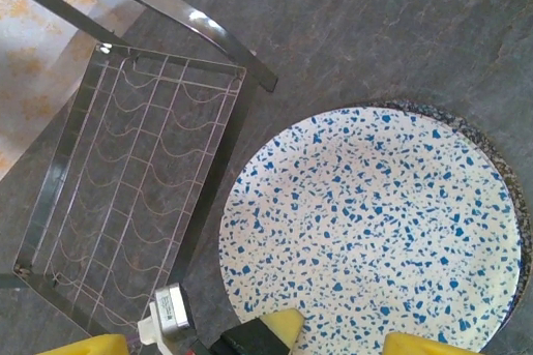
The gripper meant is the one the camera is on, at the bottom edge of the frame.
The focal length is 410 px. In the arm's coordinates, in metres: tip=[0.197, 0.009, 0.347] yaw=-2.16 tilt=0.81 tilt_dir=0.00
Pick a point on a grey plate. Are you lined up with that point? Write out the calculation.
Grey plate: pixel (511, 175)
Going straight down, the gripper lands at: (434, 296)
Error right in the image ≈ 0.072 m
Error up in the image ≈ 0.106 m
Image right, in the arm's axes = (cos(yaw), sin(yaw)) = (cos(-2.16), sin(-2.16)) = (-0.556, -0.831)
Image up, in the arm's axes = (-sin(yaw), cos(yaw)) = (0.831, -0.556)
Move = error right × image right + error up × image up = 0.072 × (-0.556, -0.831) + 0.106 × (0.831, -0.556) = (0.048, -0.119) m
New position = tip + move = (0.197, 0.009) + (0.048, -0.119) = (0.245, -0.110) m
Distance to move = √(0.048² + (-0.119)²) = 0.128 m
Lined up (within 0.02 m)? 0.128 ≥ 0.02, so no
